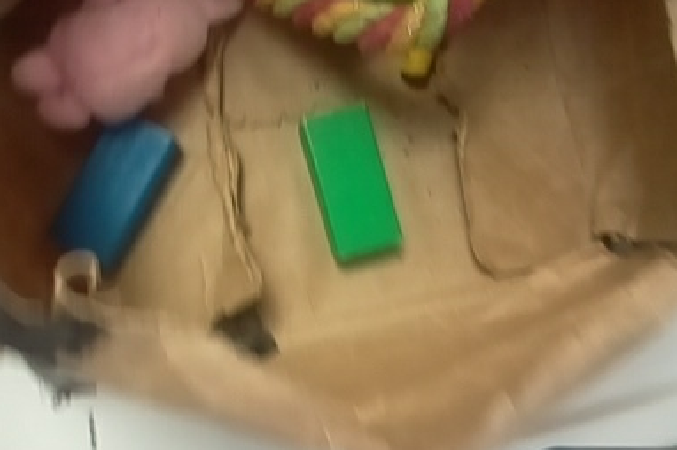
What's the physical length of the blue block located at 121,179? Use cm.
6.4 cm

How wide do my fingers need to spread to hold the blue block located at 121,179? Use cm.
3.5 cm

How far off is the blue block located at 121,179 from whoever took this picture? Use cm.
26.5 cm

